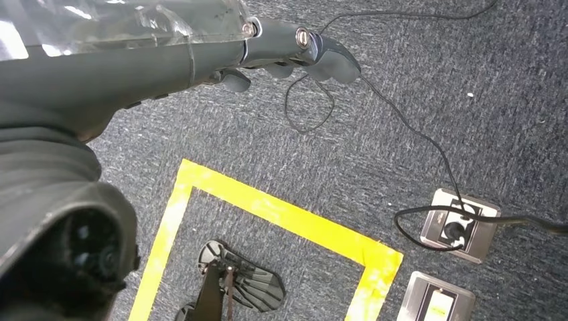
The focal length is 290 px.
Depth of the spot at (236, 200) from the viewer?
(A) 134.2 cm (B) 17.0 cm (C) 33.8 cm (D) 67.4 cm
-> (D) 67.4 cm
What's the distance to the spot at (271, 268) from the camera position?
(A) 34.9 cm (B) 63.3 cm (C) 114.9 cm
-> (B) 63.3 cm
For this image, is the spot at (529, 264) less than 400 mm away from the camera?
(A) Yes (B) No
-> (B) No
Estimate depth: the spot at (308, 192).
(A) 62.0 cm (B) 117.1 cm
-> (A) 62.0 cm
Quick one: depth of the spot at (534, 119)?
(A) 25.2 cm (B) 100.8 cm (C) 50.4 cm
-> (C) 50.4 cm
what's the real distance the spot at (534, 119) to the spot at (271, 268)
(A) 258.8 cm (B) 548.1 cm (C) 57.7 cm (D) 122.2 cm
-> (C) 57.7 cm
